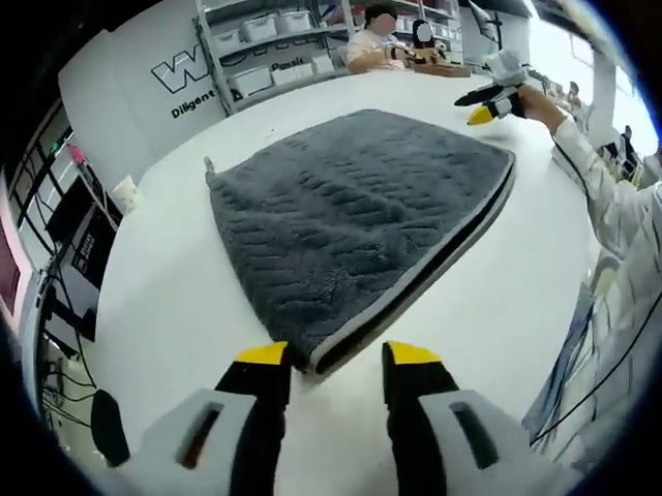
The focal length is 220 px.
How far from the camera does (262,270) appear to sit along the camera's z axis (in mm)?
166

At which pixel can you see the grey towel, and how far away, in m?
(352,212), 0.198 m

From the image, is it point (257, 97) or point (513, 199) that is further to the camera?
point (257, 97)

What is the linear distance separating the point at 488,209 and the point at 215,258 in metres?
0.283

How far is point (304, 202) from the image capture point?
219 millimetres

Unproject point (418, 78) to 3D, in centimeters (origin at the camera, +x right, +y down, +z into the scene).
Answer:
(40.3, -82.2, 76.0)

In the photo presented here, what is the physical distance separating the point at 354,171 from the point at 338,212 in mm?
71

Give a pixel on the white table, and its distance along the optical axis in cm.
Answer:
(197, 301), 17.5 cm

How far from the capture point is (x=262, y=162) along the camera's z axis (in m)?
0.301

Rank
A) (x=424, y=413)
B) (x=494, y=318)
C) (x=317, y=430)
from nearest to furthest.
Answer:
(x=424, y=413) → (x=317, y=430) → (x=494, y=318)

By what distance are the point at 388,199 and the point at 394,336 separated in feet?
0.411

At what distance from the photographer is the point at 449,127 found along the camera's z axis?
31.6cm

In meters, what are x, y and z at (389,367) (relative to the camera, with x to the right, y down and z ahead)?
(0.024, 0.052, 0.083)

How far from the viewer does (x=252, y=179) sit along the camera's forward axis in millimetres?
268

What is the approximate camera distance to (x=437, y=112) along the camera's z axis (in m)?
0.377

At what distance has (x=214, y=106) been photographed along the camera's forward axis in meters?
1.824

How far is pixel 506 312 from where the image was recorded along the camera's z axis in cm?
11.9

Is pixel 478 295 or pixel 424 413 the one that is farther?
pixel 478 295

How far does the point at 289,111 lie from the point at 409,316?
640 mm
